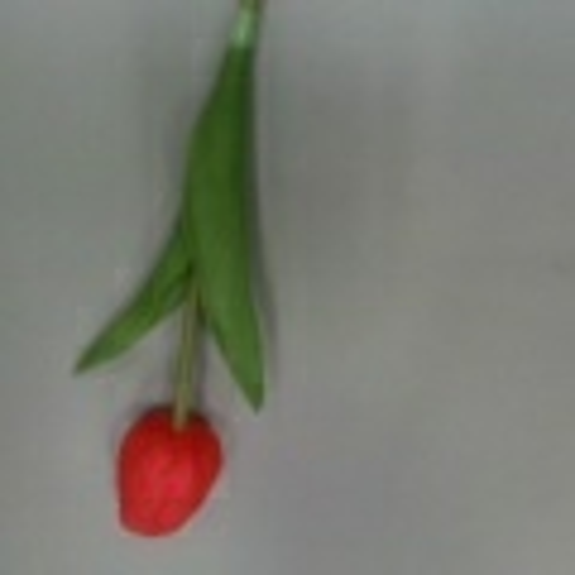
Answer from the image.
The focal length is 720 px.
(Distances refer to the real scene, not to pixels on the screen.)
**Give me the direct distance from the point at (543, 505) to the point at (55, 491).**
The direct distance between the point at (543, 505) and the point at (55, 491) works out to 18.5cm.

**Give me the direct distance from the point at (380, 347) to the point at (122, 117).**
The direct distance between the point at (380, 347) and the point at (122, 117) works out to 11.2cm.

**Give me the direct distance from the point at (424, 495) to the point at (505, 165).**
The direct distance between the point at (424, 495) and the point at (505, 165) works out to 12.7cm.

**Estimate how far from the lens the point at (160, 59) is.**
From the lens, the point at (160, 59) is about 21.8cm away.

